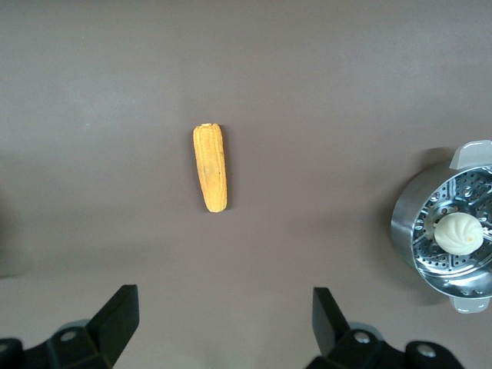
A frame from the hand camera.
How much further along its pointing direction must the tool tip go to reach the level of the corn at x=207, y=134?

approx. 351mm

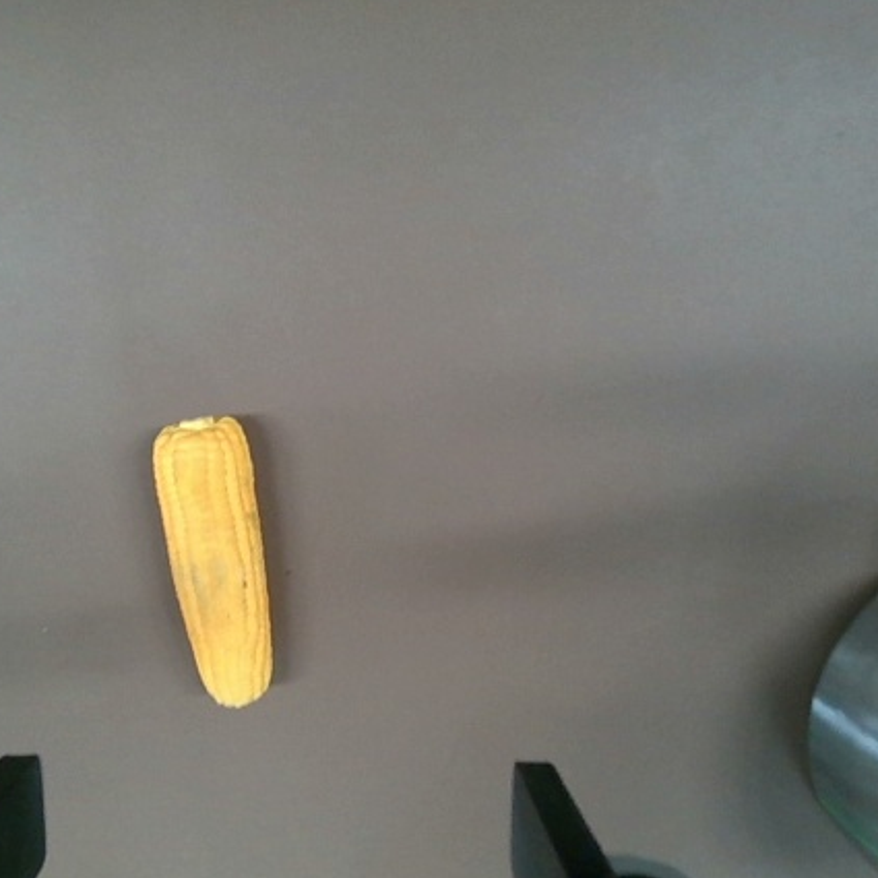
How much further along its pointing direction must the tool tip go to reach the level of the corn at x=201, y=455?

approx. 236mm

